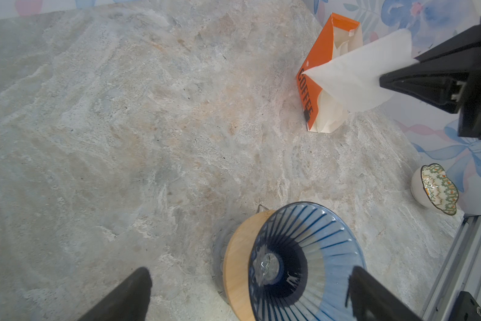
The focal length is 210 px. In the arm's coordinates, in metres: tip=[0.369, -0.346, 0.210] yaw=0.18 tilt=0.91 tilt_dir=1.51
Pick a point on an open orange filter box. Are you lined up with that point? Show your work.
Open orange filter box: pixel (307, 99)
Going straight down, the gripper lands at: (203, 263)
Gap right in the picture ~ 0.171 m
Gap up in the picture ~ 0.263 m
Picture right, in the arm's axes = (cos(yaw), sin(yaw)) = (cos(0.18), sin(0.18)) = (0.984, 0.179)
Picture up, in the arm's axes = (-sin(yaw), cos(yaw)) = (-0.179, 0.984)
Move = gap right * picture right + gap up * picture up = 0.171 * (0.984, 0.179) + 0.263 * (-0.179, 0.984) = (0.121, 0.289) m
Goal = tip + move = (0.369, -0.346) + (0.121, 0.289) = (0.490, -0.057) m
Length of the move = sqrt(0.121**2 + 0.289**2) = 0.313 m
Lined up (within 0.02 m)? 0.313 >= 0.02, so no
